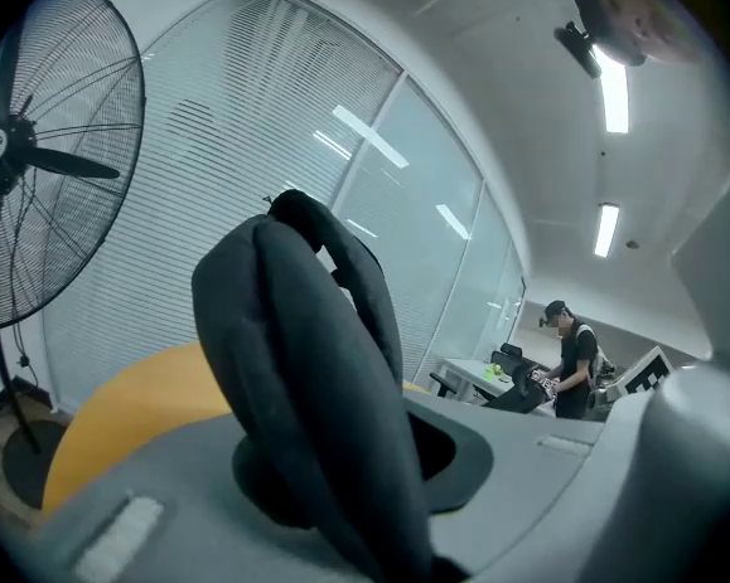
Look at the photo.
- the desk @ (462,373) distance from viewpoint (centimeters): 144
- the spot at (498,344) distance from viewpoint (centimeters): 284
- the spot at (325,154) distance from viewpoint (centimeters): 69
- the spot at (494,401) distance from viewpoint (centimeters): 98
